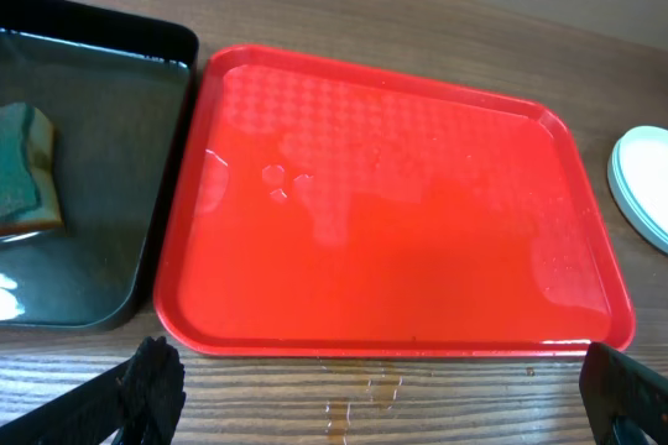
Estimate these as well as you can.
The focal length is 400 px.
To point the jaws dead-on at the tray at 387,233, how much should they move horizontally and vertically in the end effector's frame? right 5 mm; down 91 mm
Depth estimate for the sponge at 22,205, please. 253 mm
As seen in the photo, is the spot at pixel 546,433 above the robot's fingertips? no
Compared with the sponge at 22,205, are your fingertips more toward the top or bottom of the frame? bottom
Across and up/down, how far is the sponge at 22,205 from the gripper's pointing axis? left 228 mm; down 29 mm
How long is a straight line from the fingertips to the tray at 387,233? 259 mm
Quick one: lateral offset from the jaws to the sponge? left 228 mm
